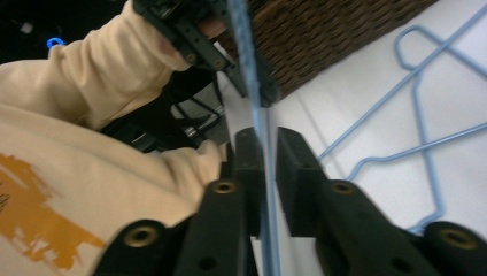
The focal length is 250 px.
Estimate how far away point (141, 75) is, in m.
0.35
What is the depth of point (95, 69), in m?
0.36
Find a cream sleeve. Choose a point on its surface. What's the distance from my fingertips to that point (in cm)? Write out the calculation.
Where the fingertips would meet: pixel (262, 152), depth ~ 11.2 cm
Cream sleeve: pixel (102, 75), depth ~ 36.4 cm
Forward = object depth - fingertip depth = 36.4 - 11.2 = 25.2 cm
Right of the fingertips ~ -21.4 cm
Down from the fingertips ~ -9.8 cm
Distance = sqrt(forward**2 + right**2 + down**2) = sqrt(25.2**2 + (-21.4)**2 + (-9.8)**2) = 34.5 cm
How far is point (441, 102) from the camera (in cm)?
23.6
